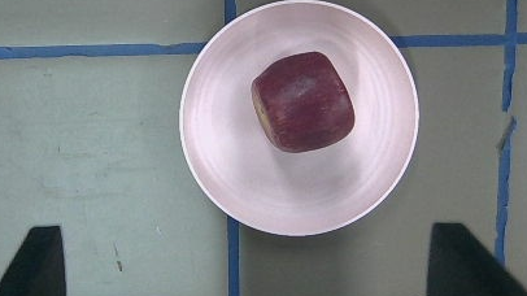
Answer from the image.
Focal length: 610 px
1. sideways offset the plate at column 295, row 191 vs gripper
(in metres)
right by 0.062
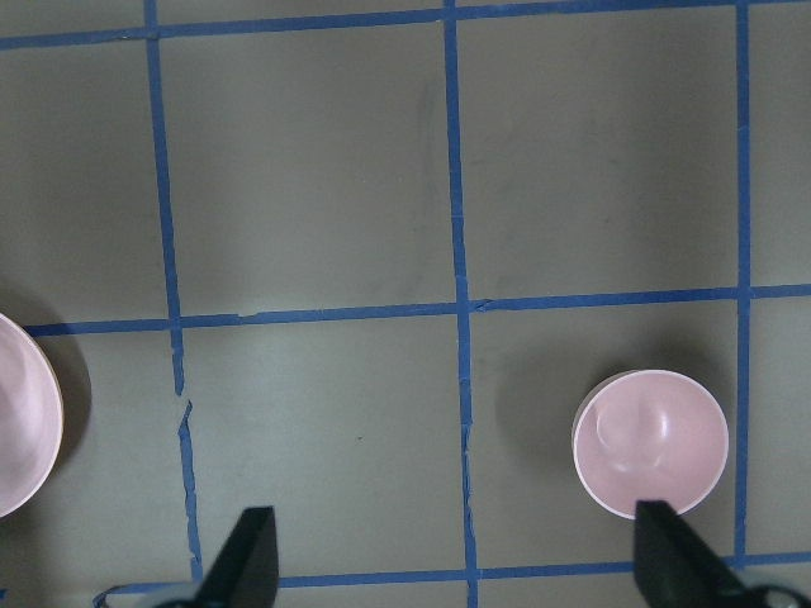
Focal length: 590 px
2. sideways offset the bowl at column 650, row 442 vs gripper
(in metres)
right by 0.190
